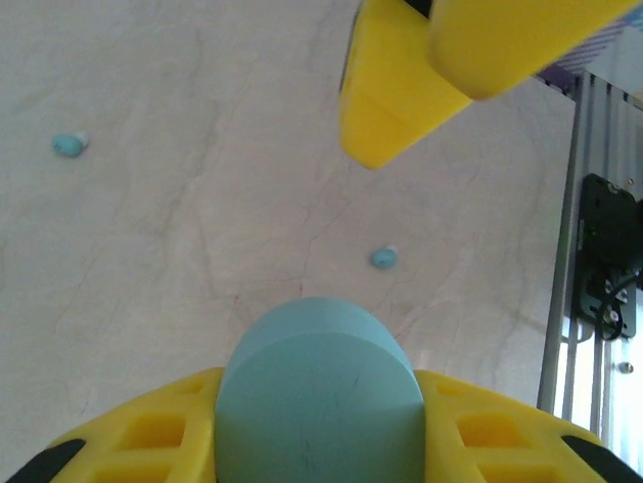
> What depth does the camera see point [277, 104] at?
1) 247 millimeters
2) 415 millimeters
2)
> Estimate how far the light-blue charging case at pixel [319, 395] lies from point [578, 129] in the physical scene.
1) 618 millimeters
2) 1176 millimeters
1)
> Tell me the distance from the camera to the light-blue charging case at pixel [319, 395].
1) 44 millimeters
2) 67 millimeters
2)
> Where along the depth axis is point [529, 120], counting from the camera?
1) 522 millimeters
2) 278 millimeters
1)
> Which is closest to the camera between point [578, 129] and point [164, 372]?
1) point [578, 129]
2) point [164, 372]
2)
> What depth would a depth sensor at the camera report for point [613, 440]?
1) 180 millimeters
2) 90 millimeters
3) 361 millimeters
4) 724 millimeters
3)
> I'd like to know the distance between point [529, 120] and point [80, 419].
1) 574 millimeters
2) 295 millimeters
1)
